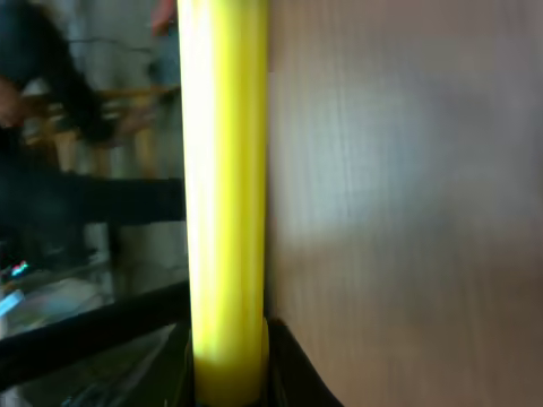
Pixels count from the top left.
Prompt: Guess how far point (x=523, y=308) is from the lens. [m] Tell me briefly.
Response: Roughly 0.172 meters from the viewpoint.

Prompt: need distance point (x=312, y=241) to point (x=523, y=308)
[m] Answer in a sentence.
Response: I get 0.113 meters.

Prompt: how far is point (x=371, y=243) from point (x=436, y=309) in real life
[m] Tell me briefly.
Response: Looks like 0.046 meters.

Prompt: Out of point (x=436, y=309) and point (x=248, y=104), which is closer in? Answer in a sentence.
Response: Point (x=248, y=104) is nearer the lens.

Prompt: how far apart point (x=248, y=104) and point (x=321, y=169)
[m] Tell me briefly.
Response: Around 0.175 meters.

